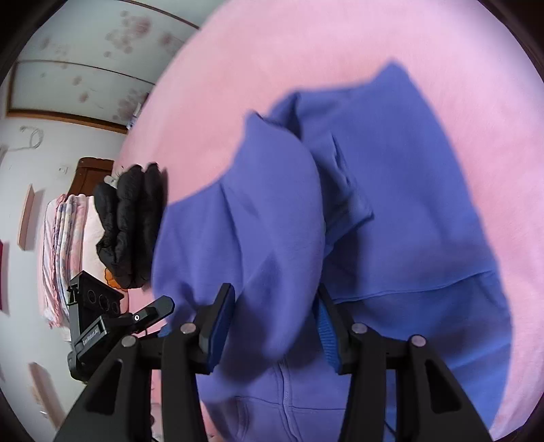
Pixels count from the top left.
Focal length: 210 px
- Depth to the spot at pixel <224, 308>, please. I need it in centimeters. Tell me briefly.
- The spot at pixel <224, 308> sits 9.4 centimeters from the camera.
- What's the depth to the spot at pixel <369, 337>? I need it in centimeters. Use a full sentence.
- Along the camera's viewing axis, the spot at pixel <369, 337> is 6.8 centimeters out.
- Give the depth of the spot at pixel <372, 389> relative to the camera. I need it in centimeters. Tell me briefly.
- The depth of the spot at pixel <372, 389> is 4.4 centimeters.
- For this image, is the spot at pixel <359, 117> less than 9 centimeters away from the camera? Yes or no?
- no
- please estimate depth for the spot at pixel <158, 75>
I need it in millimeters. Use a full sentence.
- The camera sees the spot at pixel <158, 75> at a depth of 1338 millimeters.
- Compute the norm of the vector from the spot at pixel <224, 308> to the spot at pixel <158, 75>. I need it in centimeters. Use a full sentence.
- The estimated distance from the spot at pixel <158, 75> to the spot at pixel <224, 308> is 226.9 centimeters.
